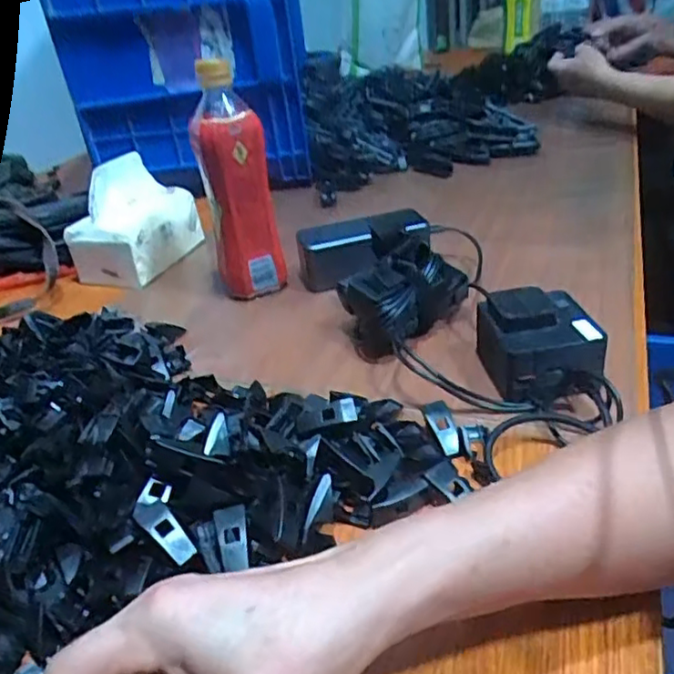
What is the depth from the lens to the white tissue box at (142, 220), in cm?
71.7
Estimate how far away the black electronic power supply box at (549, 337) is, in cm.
45.5
